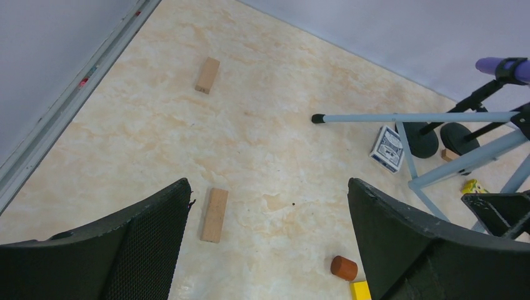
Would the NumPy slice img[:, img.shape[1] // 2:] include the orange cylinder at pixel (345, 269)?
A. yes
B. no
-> A. yes
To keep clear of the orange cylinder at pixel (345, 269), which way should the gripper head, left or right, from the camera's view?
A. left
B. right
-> A. left
